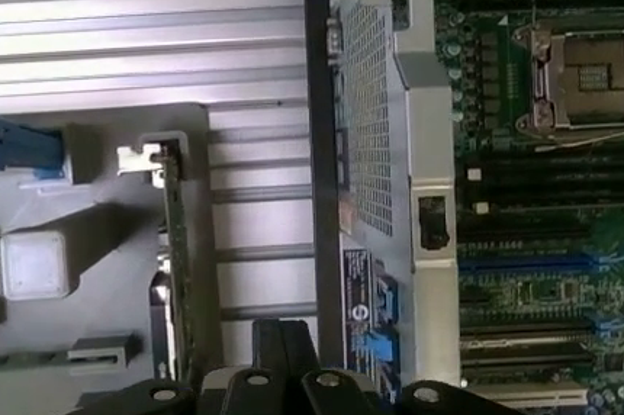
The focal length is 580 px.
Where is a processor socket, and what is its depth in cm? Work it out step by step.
Pixel: (595, 71)
Opposite edges: (590, 19), (595, 131)
Size in pixels = sqrt((595 - 590)**2 + (131 - 19)**2) = 112 px
True size ~ 7.0 cm
Depth = focal length * true size / size in pixels = 580 * 7.0 / 112 = 36.2 cm
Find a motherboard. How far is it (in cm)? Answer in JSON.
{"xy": [569, 35], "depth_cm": 35.4}
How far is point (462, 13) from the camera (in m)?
0.36
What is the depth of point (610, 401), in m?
0.36
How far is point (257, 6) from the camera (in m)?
0.38
